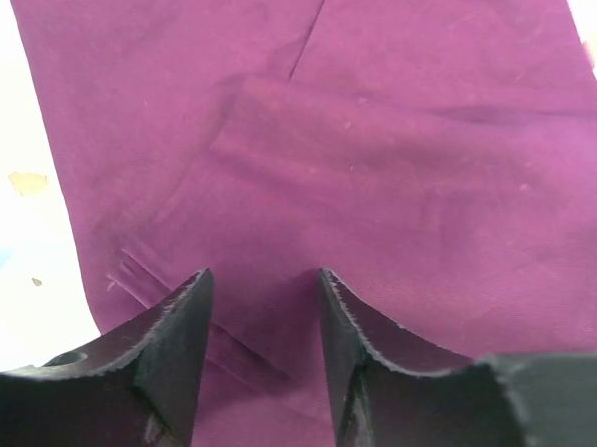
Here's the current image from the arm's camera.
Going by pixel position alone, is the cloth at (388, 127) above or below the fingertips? above
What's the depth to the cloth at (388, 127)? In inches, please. 7 inches
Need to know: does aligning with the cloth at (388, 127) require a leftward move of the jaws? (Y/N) N
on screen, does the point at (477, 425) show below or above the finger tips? below
